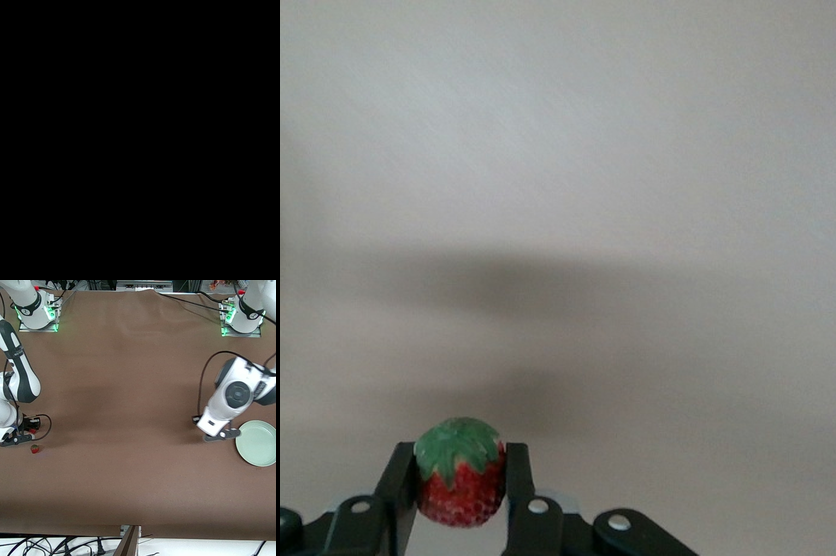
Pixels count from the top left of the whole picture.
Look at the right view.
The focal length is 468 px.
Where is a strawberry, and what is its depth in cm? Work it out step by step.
Position in the image: (459, 488)
Opposite edges: (459, 418), (459, 526)
Span in pixels = 526 - 418 = 108 px
Actual span: about 3.3 cm
Distance = focal length * actual span / span in pixels = 468 * 3.3 / 108 = 14.3 cm
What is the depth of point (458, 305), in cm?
25.8
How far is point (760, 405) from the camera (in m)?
0.266
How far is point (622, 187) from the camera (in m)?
0.243
